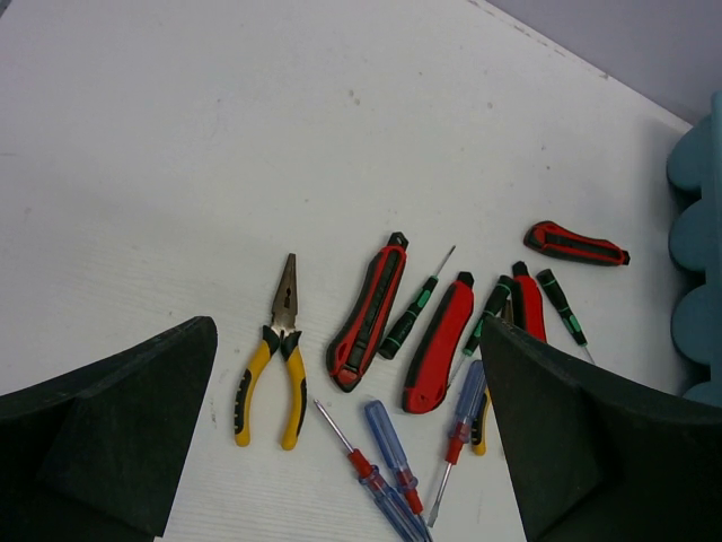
> Is the fingertip distance to the pliers located at x=282, y=333 shorter than 0.13 m?
[A] Yes
[B] No
B
> How far should you strafe to line up with the black-green screwdriver located at x=399, y=332?
[A] 0.04 m to the left
[B] 0.04 m to the right
B
> how much further does the gripper need to advance to be level with the black-green screwdriver located at x=399, y=332
[A] 0.07 m
[B] 0.14 m
B
